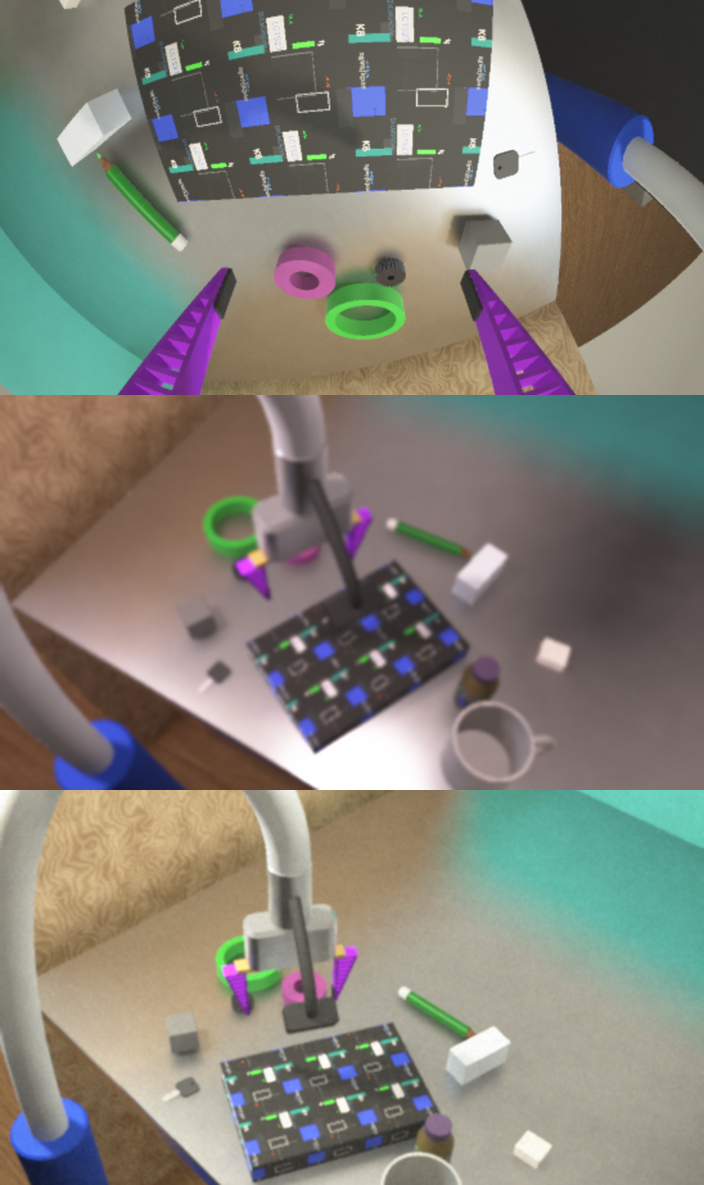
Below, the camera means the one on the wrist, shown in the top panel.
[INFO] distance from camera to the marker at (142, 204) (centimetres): 22.9
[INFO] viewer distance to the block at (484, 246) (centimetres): 22.5
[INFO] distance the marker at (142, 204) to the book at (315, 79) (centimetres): 22.6
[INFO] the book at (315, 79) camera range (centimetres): 15.2
